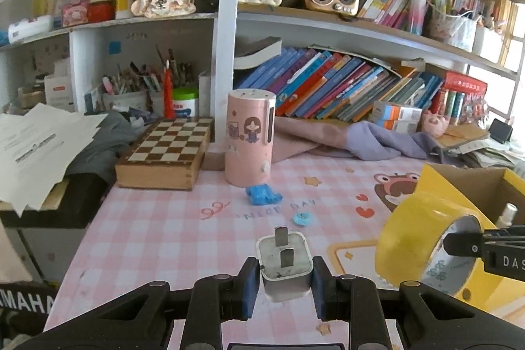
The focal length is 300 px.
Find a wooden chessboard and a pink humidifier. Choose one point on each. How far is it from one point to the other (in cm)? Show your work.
Wooden chessboard: at (166, 158), depth ≈ 49.4 cm
Pink humidifier: at (250, 108), depth ≈ 45.8 cm
Gap across the image ≈ 17.2 cm
Depth gap = 49.4 - 45.8 = 3.6 cm
Total distance = √(gap across the image² + depth gap²) = √(17.2² + 3.6²) = 17.6 cm
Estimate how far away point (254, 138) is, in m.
0.485
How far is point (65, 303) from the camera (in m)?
0.262
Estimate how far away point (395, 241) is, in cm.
19.2
